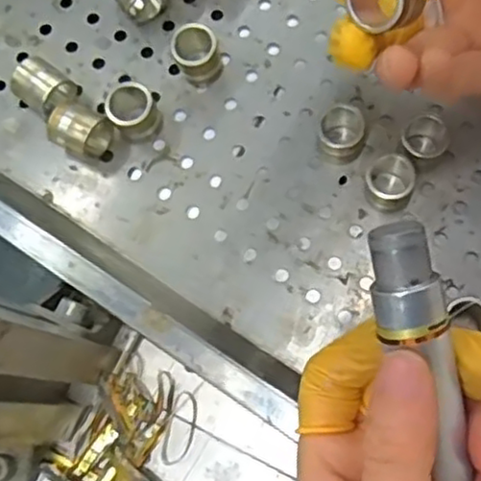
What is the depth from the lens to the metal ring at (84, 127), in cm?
29.9
